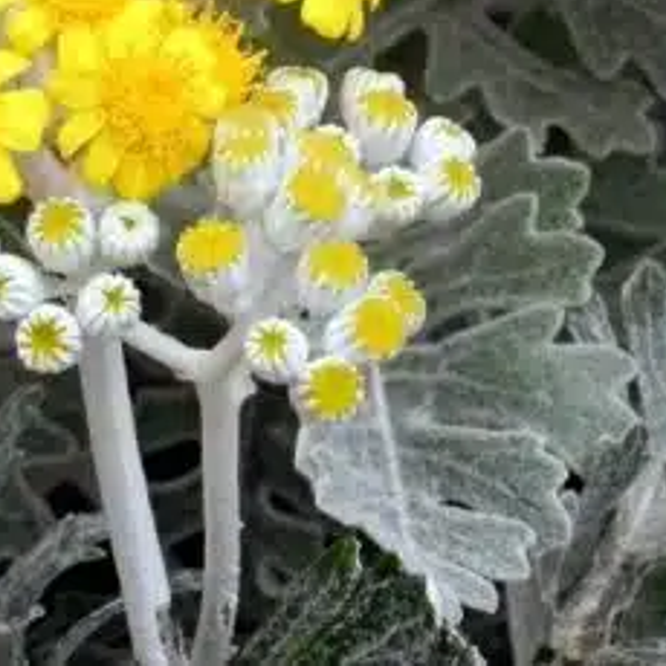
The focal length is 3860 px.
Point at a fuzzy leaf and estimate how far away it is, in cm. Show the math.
Location: (479, 389)
Edge pixels: (432, 603), (548, 163)
Span in the image = sqrt((548 - 432)^2 + (603 - 163)^2) = 455 px
Actual span: about 3.8 cm
Depth = focal length * actual span / span in the image = 3860 * 3.8 / 455 = 32.2 cm
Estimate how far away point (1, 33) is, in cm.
30.5
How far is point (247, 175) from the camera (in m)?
0.295
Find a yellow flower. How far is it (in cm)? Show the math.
Location: (137, 102)
Edge pixels: (131, 198), (140, 4)
Span in the image = sqrt((140 - 131)^2 + (198 - 4)^2) = 194 px
Actual span: about 1.5 cm
Depth = focal length * actual span / span in the image = 3860 * 1.5 / 194 = 29.8 cm
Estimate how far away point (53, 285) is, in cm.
29.9
